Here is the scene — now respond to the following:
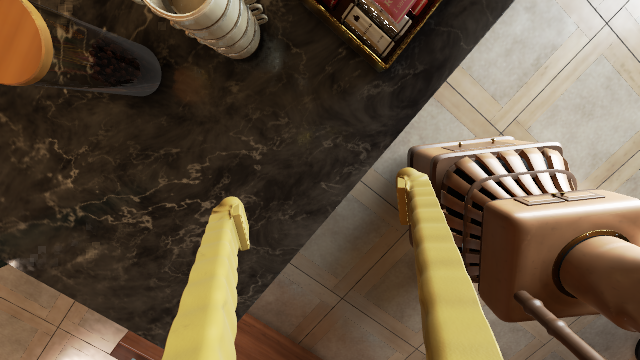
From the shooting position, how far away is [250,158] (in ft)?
1.788

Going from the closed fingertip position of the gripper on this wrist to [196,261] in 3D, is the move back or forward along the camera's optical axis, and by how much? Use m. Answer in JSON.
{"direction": "back", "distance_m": 0.098}

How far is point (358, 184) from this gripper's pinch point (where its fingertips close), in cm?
112.8

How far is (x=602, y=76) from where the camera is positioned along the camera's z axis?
120.8 centimetres

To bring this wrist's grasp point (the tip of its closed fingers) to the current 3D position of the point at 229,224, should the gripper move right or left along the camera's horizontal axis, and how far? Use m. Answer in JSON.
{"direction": "left", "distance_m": 0.068}

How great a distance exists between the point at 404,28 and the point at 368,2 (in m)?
0.078

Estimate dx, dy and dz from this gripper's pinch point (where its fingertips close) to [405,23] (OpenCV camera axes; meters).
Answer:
(0.151, -0.299, 0.204)

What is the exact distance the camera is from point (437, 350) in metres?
0.065

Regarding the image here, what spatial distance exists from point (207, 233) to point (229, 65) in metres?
0.436

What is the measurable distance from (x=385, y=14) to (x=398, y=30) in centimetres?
3.5

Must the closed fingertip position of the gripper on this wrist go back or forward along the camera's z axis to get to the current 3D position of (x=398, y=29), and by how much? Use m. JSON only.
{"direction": "forward", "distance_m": 0.206}

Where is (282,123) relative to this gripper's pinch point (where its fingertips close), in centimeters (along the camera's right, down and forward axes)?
(-8.1, -14.2, 29.3)

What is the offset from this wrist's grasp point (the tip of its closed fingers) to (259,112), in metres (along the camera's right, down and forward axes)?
(-0.128, -0.164, 0.287)

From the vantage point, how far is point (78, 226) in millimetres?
584

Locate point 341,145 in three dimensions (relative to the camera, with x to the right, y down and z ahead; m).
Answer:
(0.047, -0.076, 0.539)

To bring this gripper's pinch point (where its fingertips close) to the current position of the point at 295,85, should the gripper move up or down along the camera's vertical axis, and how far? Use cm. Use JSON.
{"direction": "up", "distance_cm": 21.6}

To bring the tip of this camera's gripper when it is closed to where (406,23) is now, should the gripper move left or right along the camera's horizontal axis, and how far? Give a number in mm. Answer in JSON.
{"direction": "right", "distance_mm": 153}

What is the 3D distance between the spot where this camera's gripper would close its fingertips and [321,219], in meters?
0.358

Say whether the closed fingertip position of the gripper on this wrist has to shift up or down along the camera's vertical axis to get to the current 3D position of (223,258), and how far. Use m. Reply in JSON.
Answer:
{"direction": "down", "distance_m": 0.022}

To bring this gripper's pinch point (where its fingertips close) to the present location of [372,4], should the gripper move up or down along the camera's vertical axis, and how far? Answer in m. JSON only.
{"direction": "up", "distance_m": 0.326}
